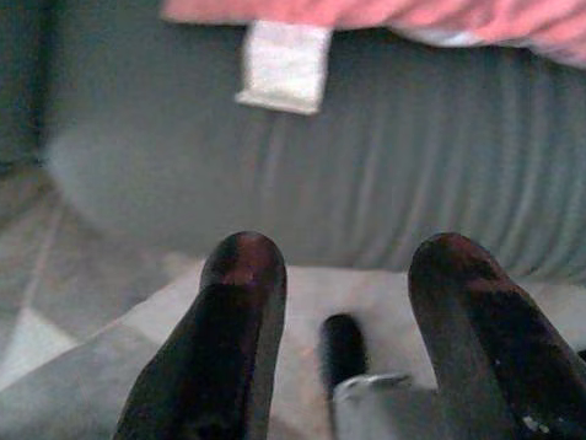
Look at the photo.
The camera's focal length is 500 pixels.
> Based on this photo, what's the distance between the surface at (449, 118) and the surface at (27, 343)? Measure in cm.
69.2cm.
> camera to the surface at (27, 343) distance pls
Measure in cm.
73.4cm.
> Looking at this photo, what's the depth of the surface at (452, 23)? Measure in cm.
25.5cm.
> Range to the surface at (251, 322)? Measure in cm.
7.2cm.
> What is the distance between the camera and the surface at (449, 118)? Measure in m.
0.295m.
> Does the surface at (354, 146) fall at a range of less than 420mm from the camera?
Yes.
